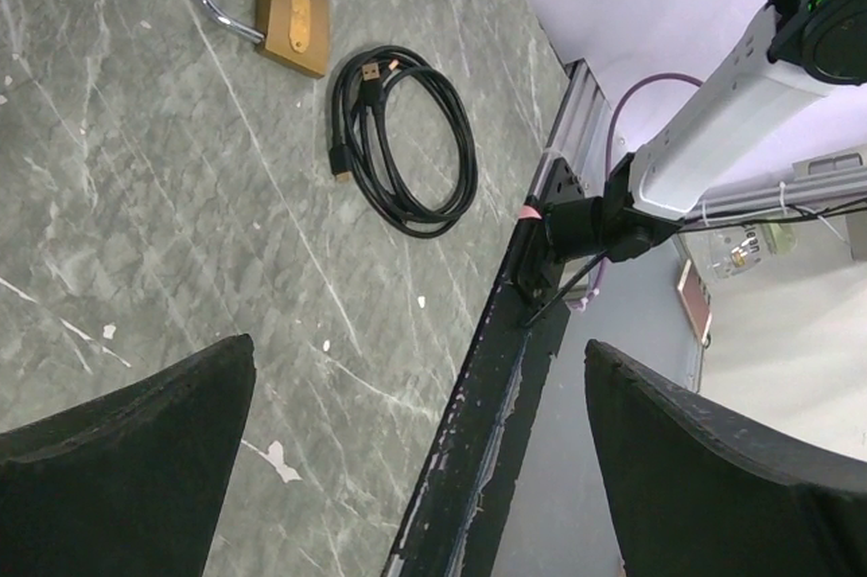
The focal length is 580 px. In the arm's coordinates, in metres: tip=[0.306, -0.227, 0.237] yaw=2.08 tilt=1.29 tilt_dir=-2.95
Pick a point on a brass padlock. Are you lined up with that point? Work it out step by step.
Brass padlock: pixel (290, 36)
Where the gripper would land if it went straight down: (102, 387)
Gap right in the image: about 0.074 m
Gap up in the image: about 0.241 m
Image right, in the arm's axes = (cos(yaw), sin(yaw)) = (cos(2.08), sin(2.08)) = (-0.487, 0.873)
Image up, in the arm's axes = (-sin(yaw), cos(yaw)) = (-0.873, -0.487)
Move = gap right * image right + gap up * image up = 0.074 * (-0.487, 0.873) + 0.241 * (-0.873, -0.487) = (-0.246, -0.053) m
Goal = tip + move = (0.306, -0.227) + (-0.246, -0.053) = (0.060, -0.280) m
Length of the move = sqrt((-0.246)^2 + (-0.053)^2) = 0.252 m
Lined up (within 0.02 m)? 0.252 >= 0.02, so no
